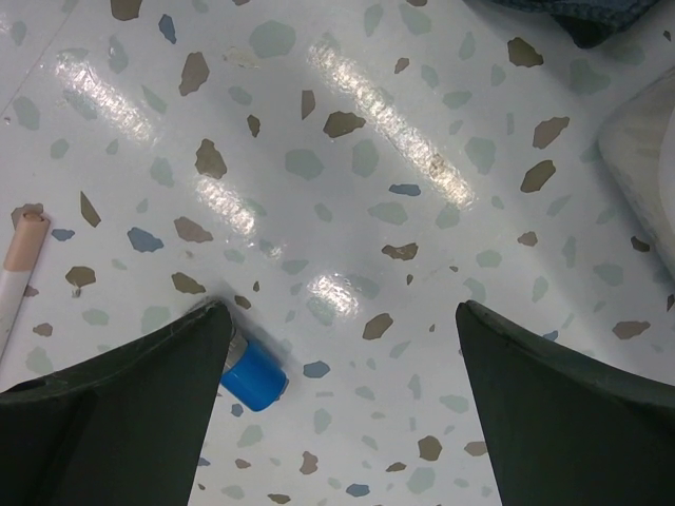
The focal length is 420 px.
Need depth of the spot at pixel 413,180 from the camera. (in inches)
8.5 inches
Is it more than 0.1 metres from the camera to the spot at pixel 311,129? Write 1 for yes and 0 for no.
1
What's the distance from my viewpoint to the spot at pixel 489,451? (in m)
0.119 metres
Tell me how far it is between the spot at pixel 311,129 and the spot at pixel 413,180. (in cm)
5.8 centimetres
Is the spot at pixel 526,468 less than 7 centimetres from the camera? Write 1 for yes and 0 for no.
0
